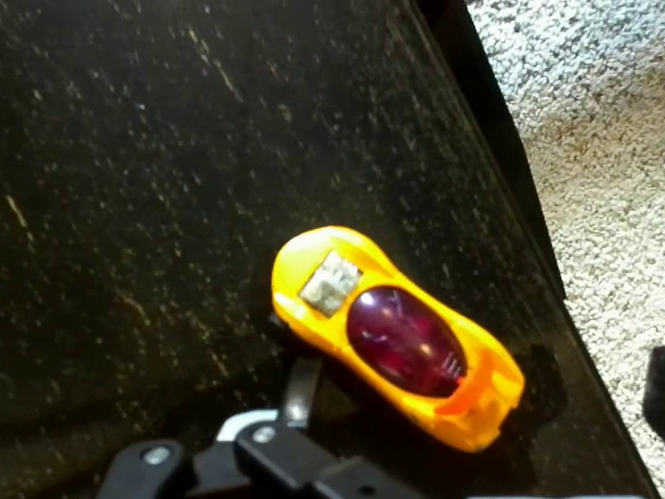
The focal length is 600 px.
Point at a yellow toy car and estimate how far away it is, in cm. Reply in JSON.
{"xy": [397, 339], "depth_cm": 14.7}
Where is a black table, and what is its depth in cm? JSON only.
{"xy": [92, 204], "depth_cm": 15.2}
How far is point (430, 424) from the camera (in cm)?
15.1
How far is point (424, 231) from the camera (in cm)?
17.7
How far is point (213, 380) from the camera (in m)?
0.159
